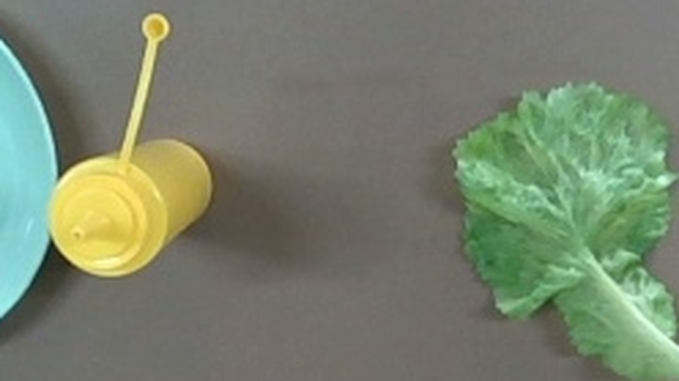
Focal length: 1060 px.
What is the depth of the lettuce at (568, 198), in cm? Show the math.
Actual size ≈ 14.0 cm
Edge pixels: (551, 90), (593, 356)
Apparent size = √((593 - 551)² + (356 - 90)²) = 269 px
Depth = focal length · actual size / apparent size = 1060 · 14.0 / 269 = 55.2 cm
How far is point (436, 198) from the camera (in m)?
0.56
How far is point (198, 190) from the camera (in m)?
0.52
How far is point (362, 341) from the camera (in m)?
0.58
